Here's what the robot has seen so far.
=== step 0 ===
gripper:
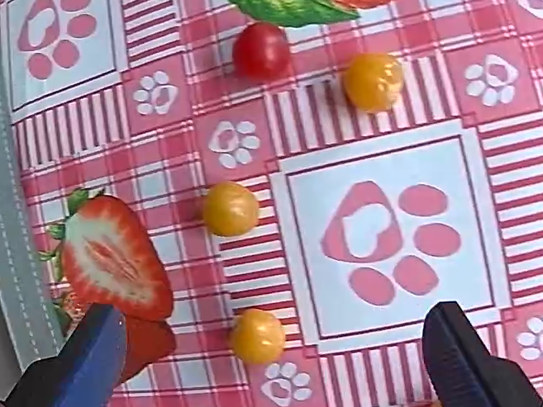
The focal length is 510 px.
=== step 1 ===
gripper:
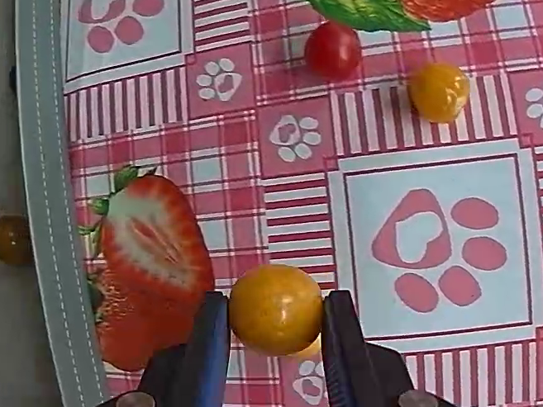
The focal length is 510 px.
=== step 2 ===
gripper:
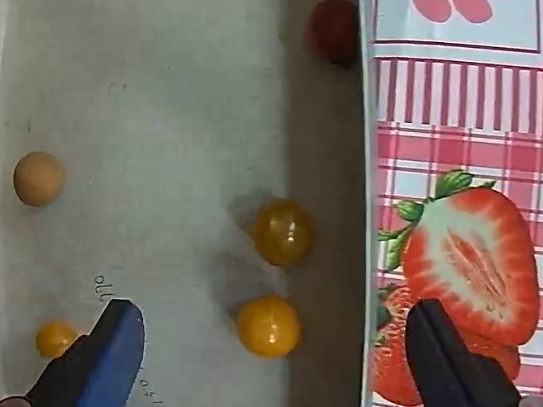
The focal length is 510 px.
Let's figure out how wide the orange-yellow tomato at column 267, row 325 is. 1 inch
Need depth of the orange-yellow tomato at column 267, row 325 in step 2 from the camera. 7 inches
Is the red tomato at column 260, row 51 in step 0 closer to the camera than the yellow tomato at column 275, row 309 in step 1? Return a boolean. false
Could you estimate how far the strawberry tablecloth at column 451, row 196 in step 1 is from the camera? 7 inches
